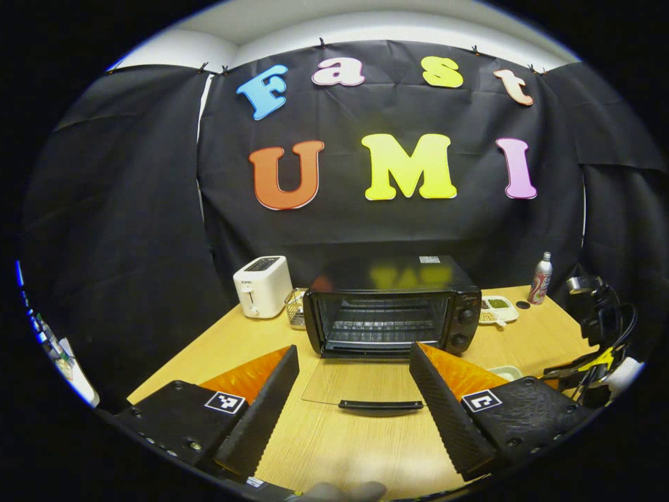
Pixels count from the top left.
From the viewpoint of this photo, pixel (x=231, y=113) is 71.8 centimetres away.
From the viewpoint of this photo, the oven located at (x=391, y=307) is 53.6 centimetres away.
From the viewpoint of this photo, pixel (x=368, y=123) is 68.7 centimetres away.
